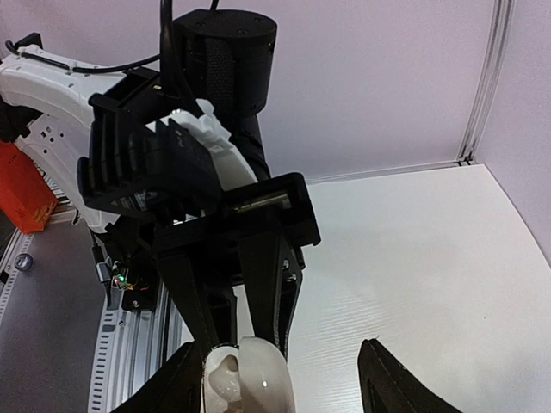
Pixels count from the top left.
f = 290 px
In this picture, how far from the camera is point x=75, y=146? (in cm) It's roughly 33.7 cm from the lens.
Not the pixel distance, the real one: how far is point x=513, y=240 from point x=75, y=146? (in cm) Best guess: 77.5 cm.
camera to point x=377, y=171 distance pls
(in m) It's about 0.674 m away.
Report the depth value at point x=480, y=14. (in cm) 39.9 cm, roughly.
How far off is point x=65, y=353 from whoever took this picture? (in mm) The depth is 402 mm.
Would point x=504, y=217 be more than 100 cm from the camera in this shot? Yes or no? No
